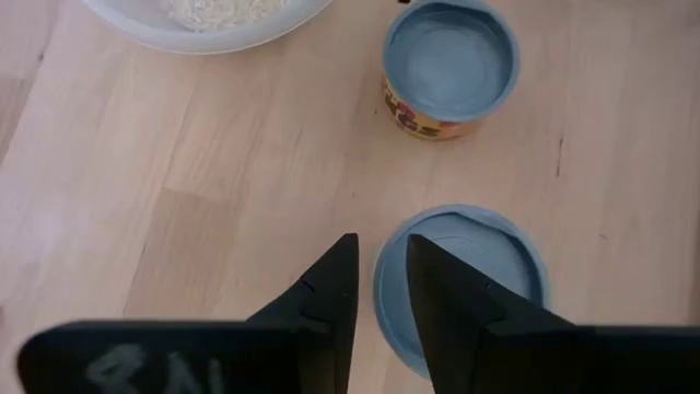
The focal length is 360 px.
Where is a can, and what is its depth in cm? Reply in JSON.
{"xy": [451, 44], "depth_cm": 17.7}
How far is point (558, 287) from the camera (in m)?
0.180
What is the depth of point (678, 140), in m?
0.191
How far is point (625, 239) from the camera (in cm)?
18.4
